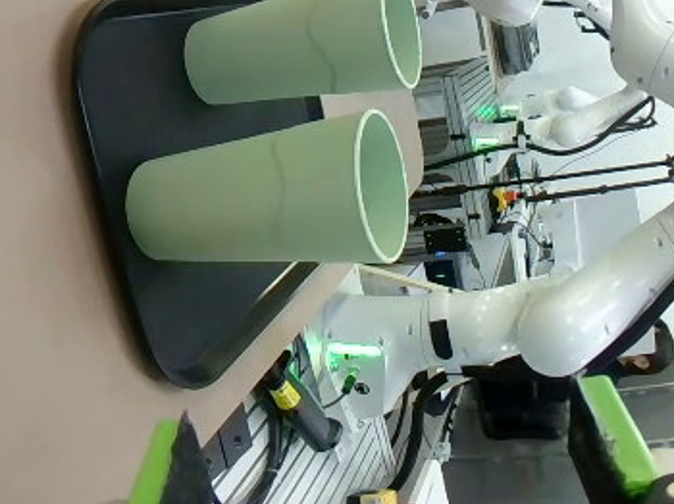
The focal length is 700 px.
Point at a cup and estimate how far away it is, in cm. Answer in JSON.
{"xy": [305, 193], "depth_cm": 35.3}
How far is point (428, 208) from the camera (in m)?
2.479
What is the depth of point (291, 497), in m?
0.826
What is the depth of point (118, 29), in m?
0.410
